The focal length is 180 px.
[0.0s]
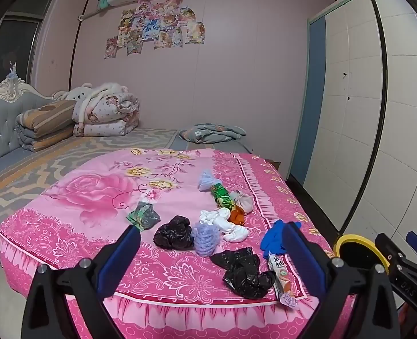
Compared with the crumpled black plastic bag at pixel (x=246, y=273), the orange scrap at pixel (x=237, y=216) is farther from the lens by 20cm.
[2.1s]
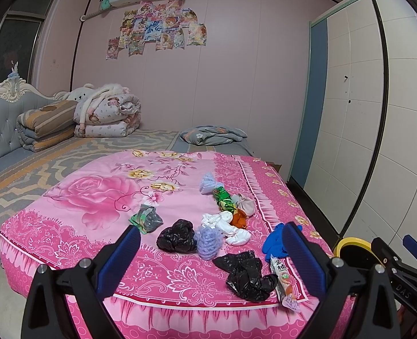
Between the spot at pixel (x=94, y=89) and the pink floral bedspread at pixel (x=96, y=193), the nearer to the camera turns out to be the pink floral bedspread at pixel (x=96, y=193).
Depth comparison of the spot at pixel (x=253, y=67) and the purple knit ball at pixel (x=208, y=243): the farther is the spot at pixel (x=253, y=67).
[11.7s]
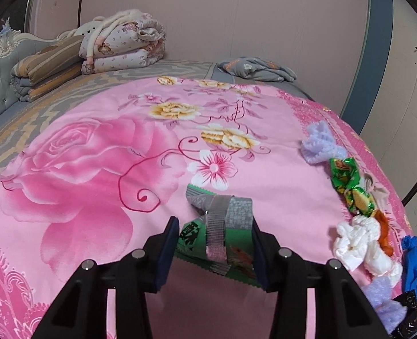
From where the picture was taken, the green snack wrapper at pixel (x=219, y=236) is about 10cm away.
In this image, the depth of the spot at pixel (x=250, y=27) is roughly 109cm.
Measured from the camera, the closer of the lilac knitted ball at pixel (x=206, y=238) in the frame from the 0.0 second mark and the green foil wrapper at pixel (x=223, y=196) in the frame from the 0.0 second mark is the lilac knitted ball.
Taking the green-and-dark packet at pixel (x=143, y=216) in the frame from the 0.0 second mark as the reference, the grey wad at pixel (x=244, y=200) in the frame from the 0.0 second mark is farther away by 11cm.
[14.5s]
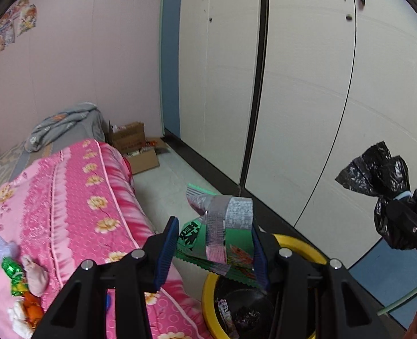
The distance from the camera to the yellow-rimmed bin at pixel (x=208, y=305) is 22cm.
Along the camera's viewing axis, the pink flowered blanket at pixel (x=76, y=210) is 32cm out.
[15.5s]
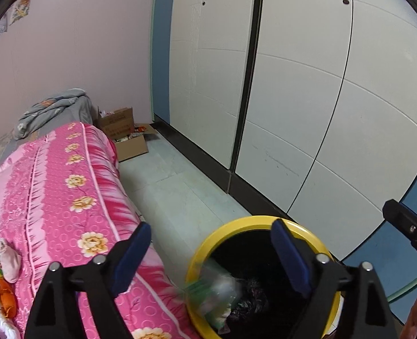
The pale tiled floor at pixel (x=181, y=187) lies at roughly 114cm from the camera.
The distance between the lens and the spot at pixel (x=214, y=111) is 93cm.
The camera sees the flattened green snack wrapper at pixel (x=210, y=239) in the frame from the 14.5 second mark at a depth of 10cm.
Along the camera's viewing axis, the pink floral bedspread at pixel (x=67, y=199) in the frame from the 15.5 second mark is 26cm out.
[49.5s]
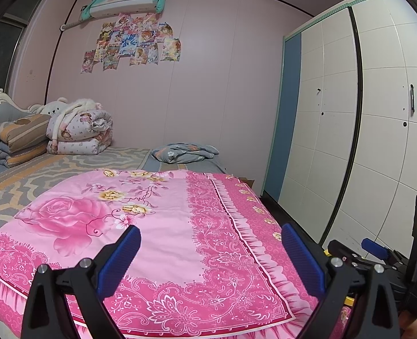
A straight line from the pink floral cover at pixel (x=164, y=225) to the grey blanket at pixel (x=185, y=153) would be 97cm long.
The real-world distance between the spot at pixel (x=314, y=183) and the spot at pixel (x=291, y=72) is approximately 120cm.
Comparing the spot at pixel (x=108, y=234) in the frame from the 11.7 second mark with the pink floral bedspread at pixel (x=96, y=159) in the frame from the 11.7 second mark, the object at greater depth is the pink floral bedspread at pixel (x=96, y=159) in the frame from the 11.7 second mark.
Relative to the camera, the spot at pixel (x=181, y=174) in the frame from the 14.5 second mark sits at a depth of 142cm.
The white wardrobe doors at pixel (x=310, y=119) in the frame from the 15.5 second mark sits 53cm from the camera.
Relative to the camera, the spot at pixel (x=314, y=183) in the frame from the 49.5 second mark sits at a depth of 119cm.
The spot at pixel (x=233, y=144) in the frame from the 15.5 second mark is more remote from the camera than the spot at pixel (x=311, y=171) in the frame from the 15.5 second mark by 31cm.
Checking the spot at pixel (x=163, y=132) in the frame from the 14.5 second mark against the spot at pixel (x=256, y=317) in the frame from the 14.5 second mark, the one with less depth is the spot at pixel (x=256, y=317) in the frame from the 14.5 second mark.
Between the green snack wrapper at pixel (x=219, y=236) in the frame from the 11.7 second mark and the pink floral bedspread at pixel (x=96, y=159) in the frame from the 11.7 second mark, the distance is 20cm.
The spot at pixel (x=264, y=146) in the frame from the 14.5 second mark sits 78cm from the camera.
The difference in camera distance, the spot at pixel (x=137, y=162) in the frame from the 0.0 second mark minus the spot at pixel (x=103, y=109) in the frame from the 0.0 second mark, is -52cm.
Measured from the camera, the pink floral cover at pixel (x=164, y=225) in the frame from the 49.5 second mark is 47cm away.
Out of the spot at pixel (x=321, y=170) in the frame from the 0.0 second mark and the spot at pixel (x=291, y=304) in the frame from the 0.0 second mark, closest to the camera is the spot at pixel (x=291, y=304) in the frame from the 0.0 second mark.
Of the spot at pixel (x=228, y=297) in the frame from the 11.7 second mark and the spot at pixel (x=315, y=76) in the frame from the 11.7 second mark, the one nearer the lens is the spot at pixel (x=228, y=297) in the frame from the 11.7 second mark.
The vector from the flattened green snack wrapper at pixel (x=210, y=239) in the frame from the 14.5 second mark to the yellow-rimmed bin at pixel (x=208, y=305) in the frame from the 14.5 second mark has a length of 22cm.
